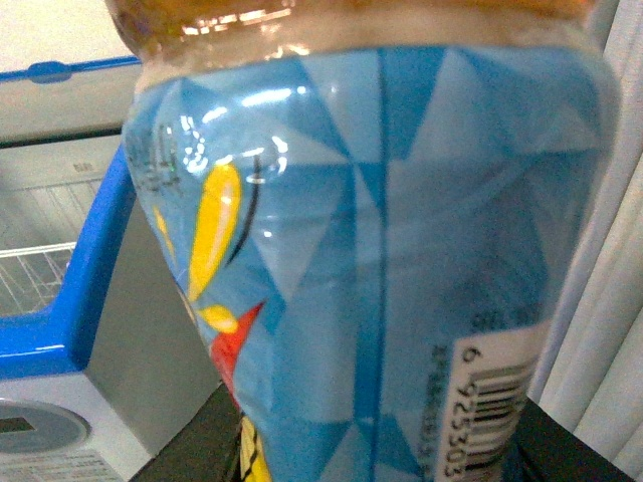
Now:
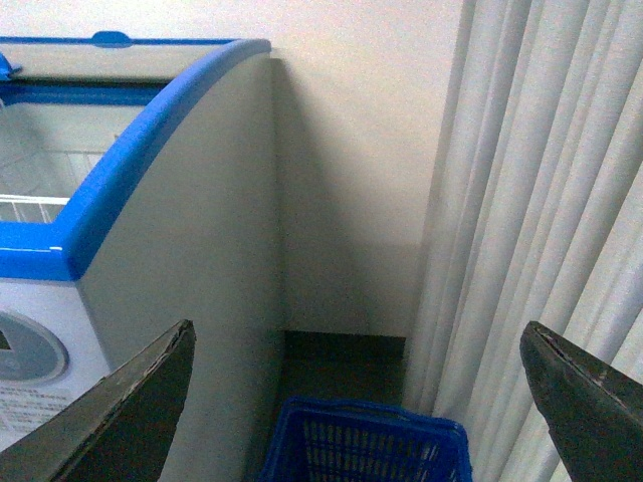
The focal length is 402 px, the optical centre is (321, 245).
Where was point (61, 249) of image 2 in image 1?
[63, 346]
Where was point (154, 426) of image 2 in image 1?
on the gripper
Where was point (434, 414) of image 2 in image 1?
hidden
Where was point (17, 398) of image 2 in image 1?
[48, 463]
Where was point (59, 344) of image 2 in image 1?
[77, 417]
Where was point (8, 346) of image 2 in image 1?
[31, 427]
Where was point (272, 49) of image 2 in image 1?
hidden
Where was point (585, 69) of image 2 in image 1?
hidden
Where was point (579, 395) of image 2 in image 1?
on the gripper
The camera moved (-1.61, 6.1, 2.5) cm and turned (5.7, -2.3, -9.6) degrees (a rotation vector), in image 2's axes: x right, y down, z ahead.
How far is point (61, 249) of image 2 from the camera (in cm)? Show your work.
Match in image 1: (63, 346)
Lens distortion: small
Without the rotation = (63, 346) rotated by (-5.7, 2.3, 9.6) degrees = (63, 343)
Shift in y = 343 − 249 = 94 px
Pixels from centre = 343 − 245 = 98 px
Depth = (focal length × move down − pixels from centre × move ahead) ÷ shift = (402 × 6.1 − 98 × 2.5) ÷ 94 = (2452.2 − 245) ÷ 94 = 2207.2 ÷ 94 = 23.5 cm
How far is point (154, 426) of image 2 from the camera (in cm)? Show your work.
Match in image 1: it moves with the camera, so can't triangulate
Depth ≈ 8.0 cm
